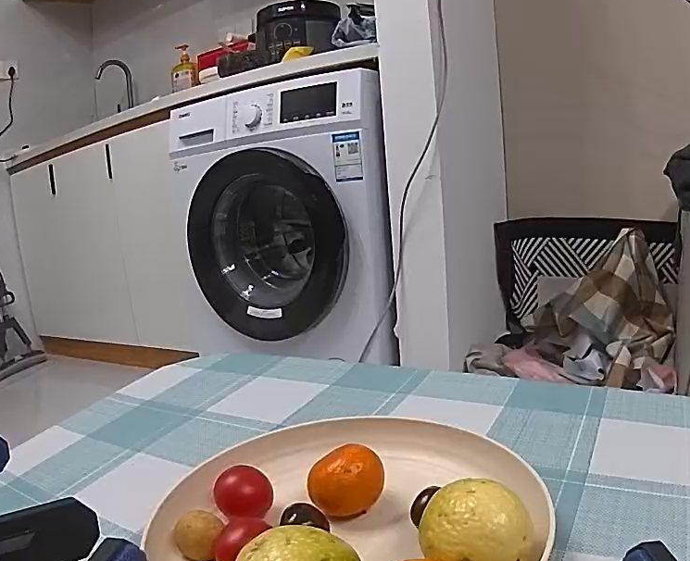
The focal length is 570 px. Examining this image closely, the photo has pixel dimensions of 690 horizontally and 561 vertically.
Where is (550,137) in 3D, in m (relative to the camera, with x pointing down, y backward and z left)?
(-0.433, -1.540, -0.579)

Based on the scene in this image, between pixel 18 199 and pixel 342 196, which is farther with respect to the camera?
pixel 18 199

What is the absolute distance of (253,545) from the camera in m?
0.198

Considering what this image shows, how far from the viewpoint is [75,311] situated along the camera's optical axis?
6.899 feet

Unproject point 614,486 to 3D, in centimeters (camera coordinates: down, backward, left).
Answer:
(11.2, -28.1, -15.4)

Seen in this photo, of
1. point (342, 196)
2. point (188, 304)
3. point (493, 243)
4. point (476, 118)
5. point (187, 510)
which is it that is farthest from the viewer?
point (188, 304)

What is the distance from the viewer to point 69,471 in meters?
0.366

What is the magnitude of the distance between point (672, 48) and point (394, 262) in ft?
3.264

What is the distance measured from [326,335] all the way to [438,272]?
1.027 ft

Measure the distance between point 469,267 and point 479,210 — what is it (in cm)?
16.1

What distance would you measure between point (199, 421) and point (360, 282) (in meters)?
0.886

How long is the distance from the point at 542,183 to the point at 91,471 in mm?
1499

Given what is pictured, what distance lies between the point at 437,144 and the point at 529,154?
0.537m

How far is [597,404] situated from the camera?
1.257 feet

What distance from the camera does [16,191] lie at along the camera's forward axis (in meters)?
2.145

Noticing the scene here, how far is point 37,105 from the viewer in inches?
87.07

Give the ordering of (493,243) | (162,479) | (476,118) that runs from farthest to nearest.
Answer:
(493,243) > (476,118) > (162,479)

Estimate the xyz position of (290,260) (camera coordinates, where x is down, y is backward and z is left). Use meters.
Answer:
(-0.057, -1.574, 0.150)

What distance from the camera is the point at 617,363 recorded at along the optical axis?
4.011ft

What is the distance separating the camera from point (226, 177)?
1388 millimetres

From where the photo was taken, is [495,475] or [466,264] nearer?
[495,475]

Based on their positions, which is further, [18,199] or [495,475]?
[18,199]

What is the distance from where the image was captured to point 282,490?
12.17 inches
